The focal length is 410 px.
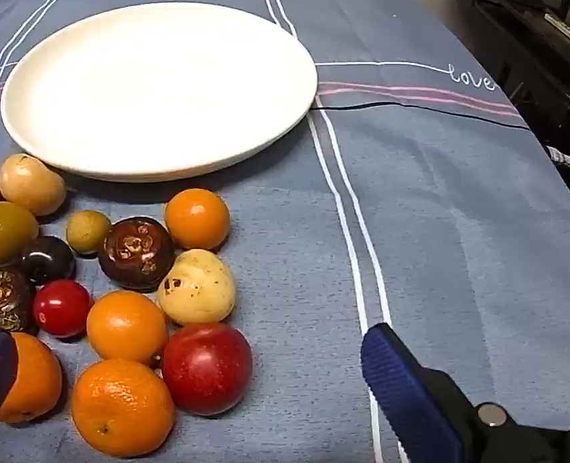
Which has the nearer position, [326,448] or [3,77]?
[326,448]

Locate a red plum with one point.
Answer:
(207, 368)

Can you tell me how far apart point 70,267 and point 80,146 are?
10.9 cm

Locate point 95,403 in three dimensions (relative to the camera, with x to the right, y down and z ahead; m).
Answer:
(-0.072, 0.070, 0.140)

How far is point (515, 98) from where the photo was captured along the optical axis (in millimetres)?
1211

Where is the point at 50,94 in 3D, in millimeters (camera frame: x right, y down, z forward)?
(-197, -118, 297)

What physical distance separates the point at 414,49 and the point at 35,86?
0.382 metres

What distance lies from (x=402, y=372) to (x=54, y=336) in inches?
6.61

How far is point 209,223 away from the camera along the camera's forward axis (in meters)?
0.219

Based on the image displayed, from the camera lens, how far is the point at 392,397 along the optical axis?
9.6 centimetres

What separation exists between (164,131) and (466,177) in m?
0.232

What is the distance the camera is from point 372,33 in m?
0.413

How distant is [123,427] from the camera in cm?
14.0

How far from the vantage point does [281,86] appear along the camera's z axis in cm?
32.2

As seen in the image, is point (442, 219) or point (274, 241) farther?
point (442, 219)

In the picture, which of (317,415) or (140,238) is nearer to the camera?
(317,415)

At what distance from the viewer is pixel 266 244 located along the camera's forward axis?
0.240m

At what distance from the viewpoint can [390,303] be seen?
22.3 cm
